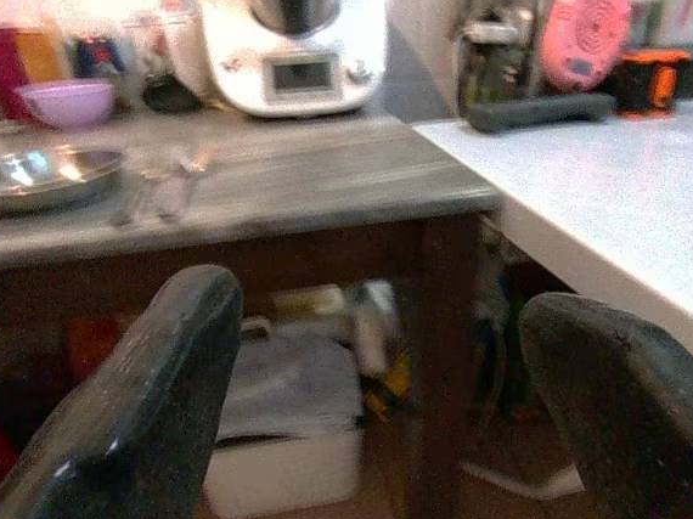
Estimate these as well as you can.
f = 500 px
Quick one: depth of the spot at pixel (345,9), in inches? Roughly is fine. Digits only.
32

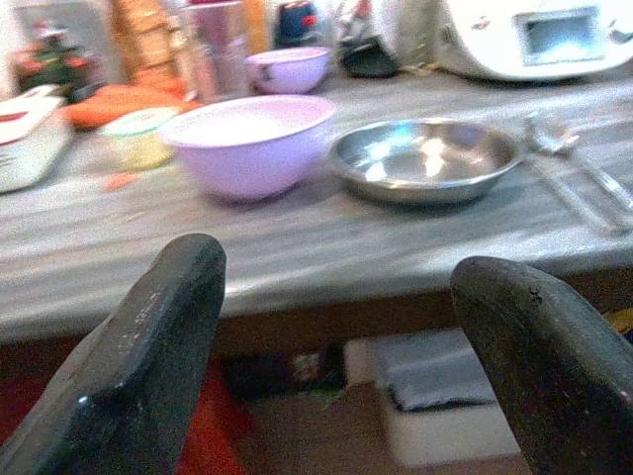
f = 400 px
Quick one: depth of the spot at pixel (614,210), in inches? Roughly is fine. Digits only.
11

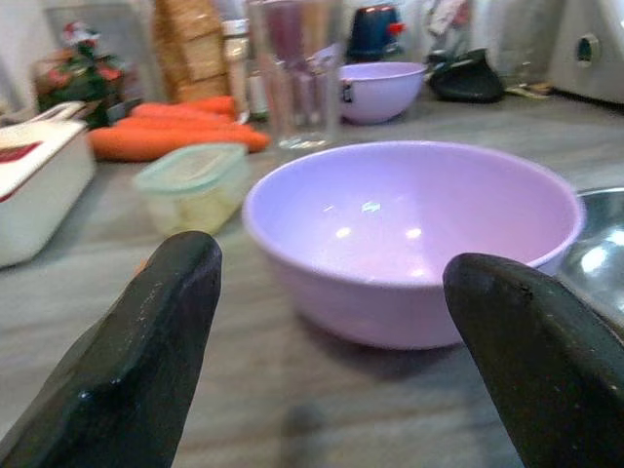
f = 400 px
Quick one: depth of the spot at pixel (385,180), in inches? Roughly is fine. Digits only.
9

